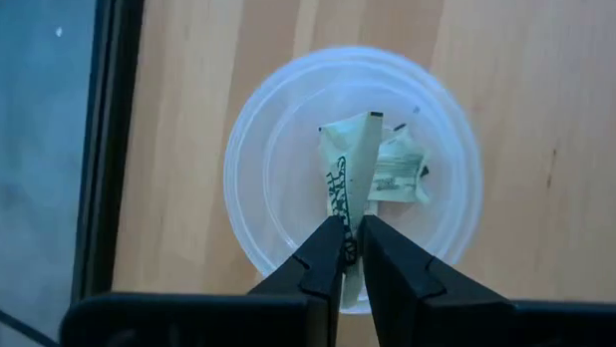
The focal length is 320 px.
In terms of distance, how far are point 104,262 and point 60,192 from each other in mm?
1672

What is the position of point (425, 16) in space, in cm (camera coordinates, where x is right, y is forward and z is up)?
(7.2, 19.6, 9.6)

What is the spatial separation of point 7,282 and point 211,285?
2.25 meters

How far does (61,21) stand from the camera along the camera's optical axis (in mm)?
1585

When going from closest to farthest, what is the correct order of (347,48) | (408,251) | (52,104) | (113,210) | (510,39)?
(408,251) < (510,39) < (347,48) < (113,210) < (52,104)

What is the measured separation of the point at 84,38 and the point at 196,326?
76.30 inches

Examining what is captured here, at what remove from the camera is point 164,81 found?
27.2cm

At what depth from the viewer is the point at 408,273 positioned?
66 mm

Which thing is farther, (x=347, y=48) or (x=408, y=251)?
(x=347, y=48)

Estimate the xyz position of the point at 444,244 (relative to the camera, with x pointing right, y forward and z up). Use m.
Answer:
(0.081, 0.189, -0.042)

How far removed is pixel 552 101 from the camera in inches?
6.76

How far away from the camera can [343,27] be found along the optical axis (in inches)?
8.47

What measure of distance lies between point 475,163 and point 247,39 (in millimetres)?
180

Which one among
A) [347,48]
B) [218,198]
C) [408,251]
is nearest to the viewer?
[408,251]

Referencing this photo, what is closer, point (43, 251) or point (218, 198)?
point (218, 198)

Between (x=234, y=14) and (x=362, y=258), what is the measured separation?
22.2 centimetres

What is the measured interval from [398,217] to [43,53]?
209.7 cm

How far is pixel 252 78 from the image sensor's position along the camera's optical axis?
9.48 inches

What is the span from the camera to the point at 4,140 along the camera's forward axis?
176.7 cm

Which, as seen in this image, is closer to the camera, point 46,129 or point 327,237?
point 327,237

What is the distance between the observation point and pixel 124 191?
290 mm

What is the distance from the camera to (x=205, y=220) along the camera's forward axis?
256 mm

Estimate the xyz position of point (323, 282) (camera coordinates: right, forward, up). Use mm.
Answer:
(3, 63, -21)
